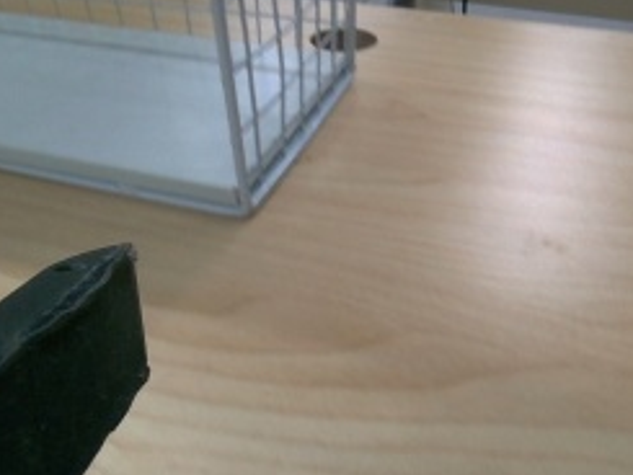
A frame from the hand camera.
1. Which is at less depth: the surface at 419,205 or the surface at 244,473?
surface at 244,473
2. Q: distance between the surface at 530,300 and the surface at 388,267? Answer in cm. Digits only.
6.0
3. Along the viewing direction, how far away is the surface at 357,357? Answer in cm. Digits only.
20.5
4. What's the depth to the surface at 329,362? Answer in cm. Digits only.
20.4
5. distance from camera to the surface at 458,251? Answer in cm. Digits only.
24.5
